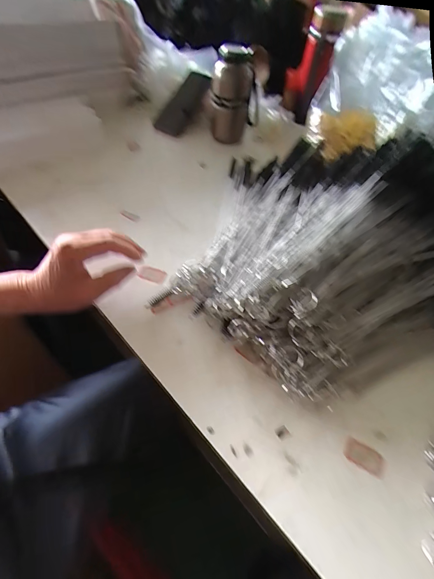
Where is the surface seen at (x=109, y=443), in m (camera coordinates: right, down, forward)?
(-0.149, 0.214, 0.422)

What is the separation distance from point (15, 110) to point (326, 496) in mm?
795

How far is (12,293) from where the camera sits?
0.339 metres

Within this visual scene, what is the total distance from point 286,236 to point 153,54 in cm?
63.6

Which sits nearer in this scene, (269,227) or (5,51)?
(269,227)

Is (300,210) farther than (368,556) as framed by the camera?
Yes

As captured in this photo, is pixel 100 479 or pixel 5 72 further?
pixel 5 72

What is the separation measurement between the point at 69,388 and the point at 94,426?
3.59 inches

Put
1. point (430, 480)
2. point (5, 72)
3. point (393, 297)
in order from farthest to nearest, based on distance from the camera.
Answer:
point (5, 72), point (393, 297), point (430, 480)

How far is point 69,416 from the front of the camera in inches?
17.32

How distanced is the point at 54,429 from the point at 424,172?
1.936 feet

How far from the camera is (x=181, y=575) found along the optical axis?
26.07 inches

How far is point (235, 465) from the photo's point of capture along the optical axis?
0.298m

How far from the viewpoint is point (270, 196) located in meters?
0.446

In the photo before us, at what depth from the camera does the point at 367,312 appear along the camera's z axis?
339 mm

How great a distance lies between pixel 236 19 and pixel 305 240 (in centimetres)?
69.7

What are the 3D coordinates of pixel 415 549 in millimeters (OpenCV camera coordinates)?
(173, 227, 265)

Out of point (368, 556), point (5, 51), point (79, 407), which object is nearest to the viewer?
point (368, 556)

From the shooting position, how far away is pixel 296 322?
1.085ft

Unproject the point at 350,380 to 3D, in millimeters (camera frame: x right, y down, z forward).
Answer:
(150, 102, 341)

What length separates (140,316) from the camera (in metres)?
0.389

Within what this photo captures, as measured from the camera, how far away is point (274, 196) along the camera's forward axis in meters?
0.442

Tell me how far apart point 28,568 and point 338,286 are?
429 millimetres
